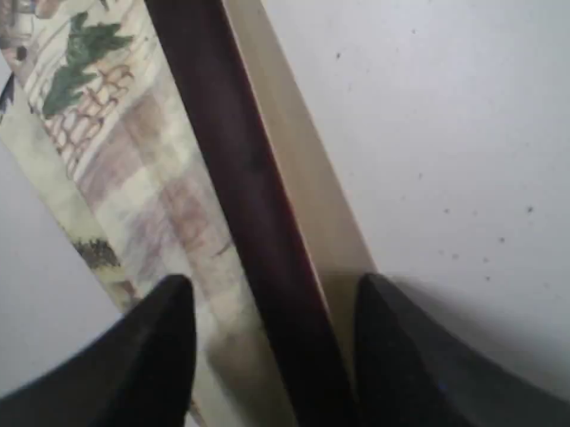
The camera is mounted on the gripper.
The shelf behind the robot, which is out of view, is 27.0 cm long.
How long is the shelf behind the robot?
The shelf behind the robot is 27.0 cm long.
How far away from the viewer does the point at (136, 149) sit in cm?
13.0
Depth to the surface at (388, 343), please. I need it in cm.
9.4
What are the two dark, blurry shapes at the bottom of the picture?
The gripper's fingers
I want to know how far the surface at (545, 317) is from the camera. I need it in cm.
9.7
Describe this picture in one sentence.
A close-up from behind two blurry dark gripper fingers shows a long dark maroon strip running diagonally beside an illustrated surface, with a pale speckled surface to the right.
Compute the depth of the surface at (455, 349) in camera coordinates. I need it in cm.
8.5
